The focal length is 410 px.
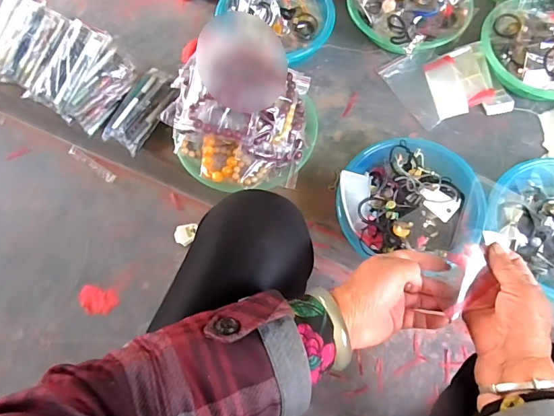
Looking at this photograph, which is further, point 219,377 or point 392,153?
point 392,153

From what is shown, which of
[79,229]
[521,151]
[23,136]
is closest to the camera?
[521,151]

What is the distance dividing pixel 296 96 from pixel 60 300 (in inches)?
25.47

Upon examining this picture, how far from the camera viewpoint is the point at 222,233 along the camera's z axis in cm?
40.6

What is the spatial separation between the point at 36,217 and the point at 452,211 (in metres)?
0.86

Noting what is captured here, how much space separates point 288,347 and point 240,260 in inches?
3.97

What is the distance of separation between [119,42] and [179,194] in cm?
33.7

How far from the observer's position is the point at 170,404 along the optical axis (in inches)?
11.61

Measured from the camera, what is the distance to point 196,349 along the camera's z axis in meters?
0.32

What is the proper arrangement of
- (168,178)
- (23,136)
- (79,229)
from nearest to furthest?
(168,178) < (79,229) < (23,136)

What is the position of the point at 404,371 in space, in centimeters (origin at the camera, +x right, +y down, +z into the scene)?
(24.4, 31.0, 77.6)

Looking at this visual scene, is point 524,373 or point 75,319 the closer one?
point 524,373

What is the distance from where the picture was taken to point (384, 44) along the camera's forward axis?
29.87 inches

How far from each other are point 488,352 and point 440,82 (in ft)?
1.82

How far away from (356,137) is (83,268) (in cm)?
63.4

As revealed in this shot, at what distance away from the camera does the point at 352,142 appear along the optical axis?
743 mm

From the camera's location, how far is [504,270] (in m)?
0.38

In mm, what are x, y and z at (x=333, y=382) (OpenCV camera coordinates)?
(110, 328, 784)

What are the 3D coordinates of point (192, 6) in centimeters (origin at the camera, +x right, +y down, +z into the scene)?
(-17.9, -43.5, 89.5)

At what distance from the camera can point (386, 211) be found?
0.64 metres

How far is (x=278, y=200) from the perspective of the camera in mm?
415

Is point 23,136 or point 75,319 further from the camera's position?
point 23,136

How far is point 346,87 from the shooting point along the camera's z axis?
0.80 metres
